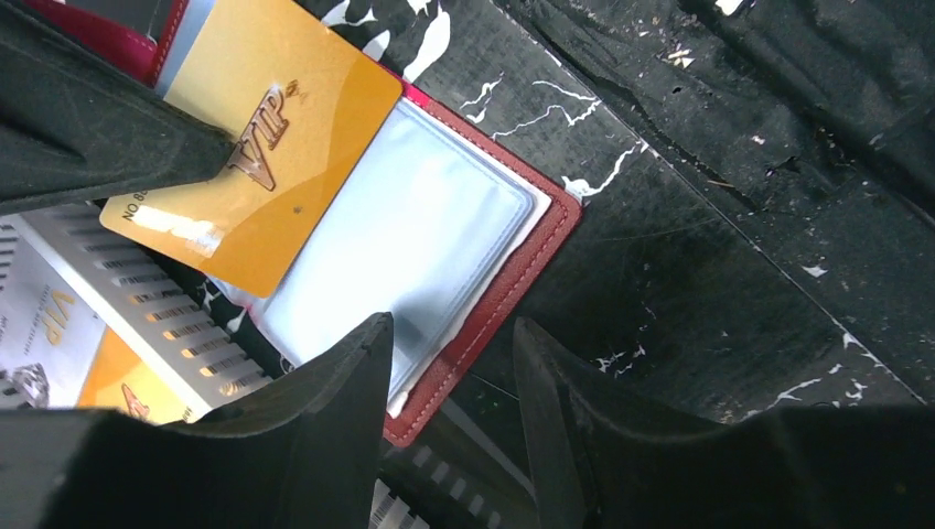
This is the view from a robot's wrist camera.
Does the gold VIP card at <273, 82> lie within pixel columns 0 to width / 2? Yes
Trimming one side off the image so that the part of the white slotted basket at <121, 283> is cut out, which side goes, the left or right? Left
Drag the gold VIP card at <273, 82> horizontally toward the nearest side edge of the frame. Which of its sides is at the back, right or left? Right
